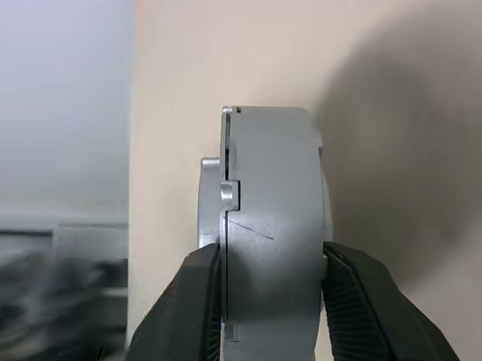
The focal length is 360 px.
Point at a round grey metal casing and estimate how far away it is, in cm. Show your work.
Location: (261, 208)
Edge pixels: (198, 239), (322, 239)
Apparent span = 322 - 198 = 124 px
Actual span ~ 3.1 cm
Depth = focal length * actual span / apparent span = 360 * 3.1 / 124 = 9.0 cm
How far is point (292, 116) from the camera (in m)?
0.099
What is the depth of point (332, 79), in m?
0.167
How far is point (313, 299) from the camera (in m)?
0.085
